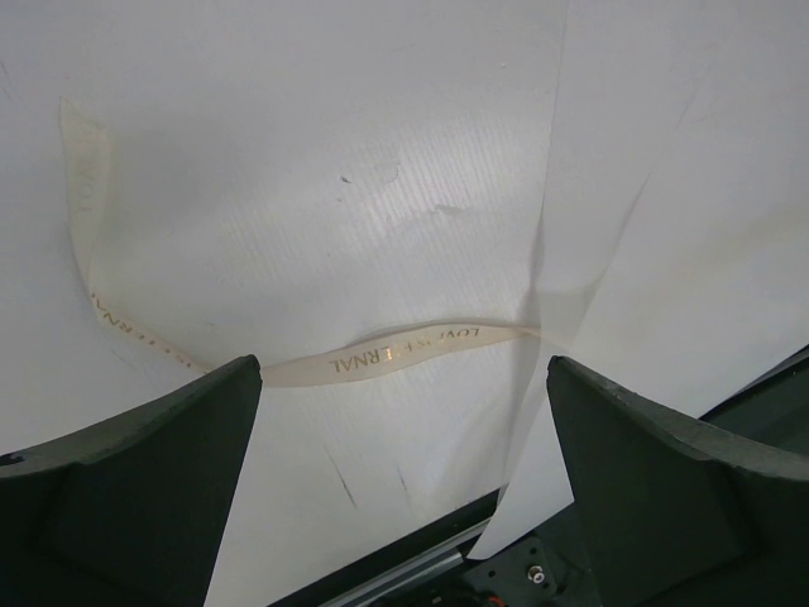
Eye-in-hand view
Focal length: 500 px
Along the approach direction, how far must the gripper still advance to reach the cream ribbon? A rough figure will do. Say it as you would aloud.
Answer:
twelve centimetres
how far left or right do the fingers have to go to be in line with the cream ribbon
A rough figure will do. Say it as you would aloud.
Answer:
left by two centimetres
